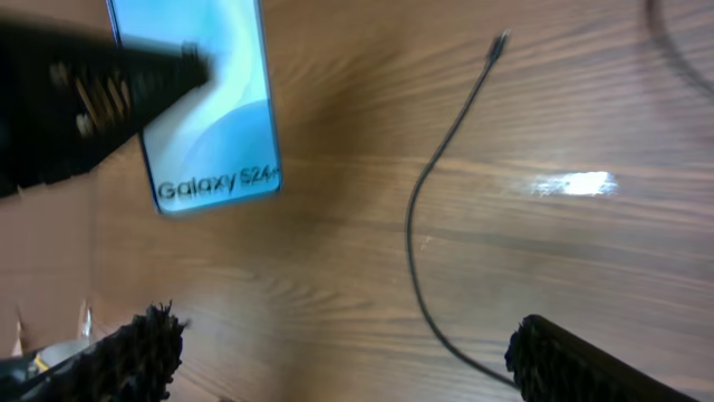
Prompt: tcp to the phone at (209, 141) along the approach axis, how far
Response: 0.127 m

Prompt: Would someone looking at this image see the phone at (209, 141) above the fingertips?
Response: yes

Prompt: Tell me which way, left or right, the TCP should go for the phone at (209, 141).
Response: left

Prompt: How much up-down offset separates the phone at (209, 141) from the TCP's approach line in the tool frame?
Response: 0.016 m up

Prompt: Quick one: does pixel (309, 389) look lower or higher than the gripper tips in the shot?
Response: lower

